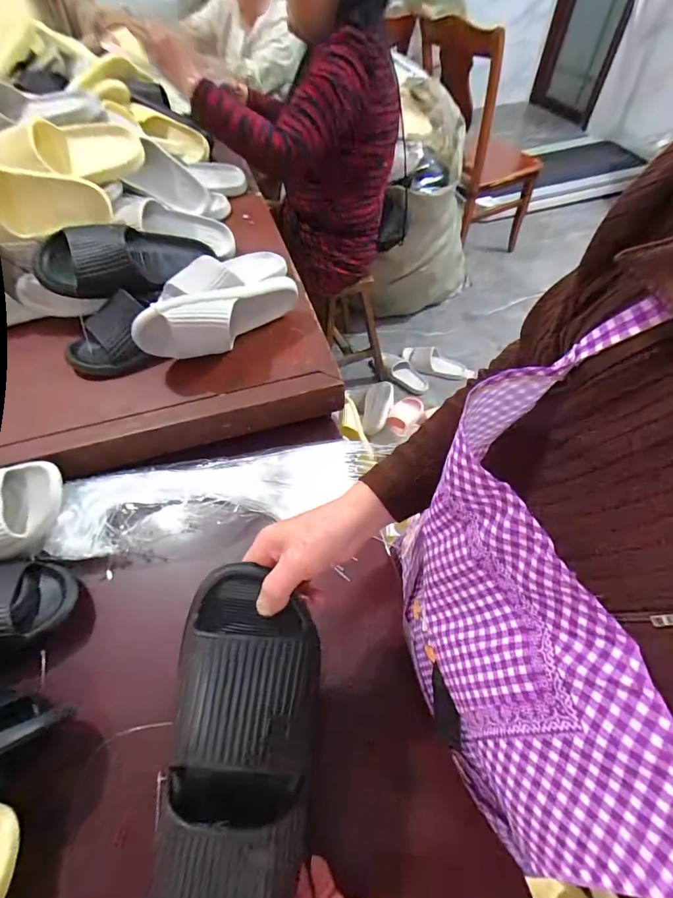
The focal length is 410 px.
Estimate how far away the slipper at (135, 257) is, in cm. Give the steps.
Edges: (33, 266), (215, 255)
Physical span across the view ≈ 29.1 cm
Span in the image = √((215 - 33)² + (266 - 255)²) = 182 px
Depth = focal length · physical span / span in the image = 410 · 29.1 / 182 = 65.6 cm
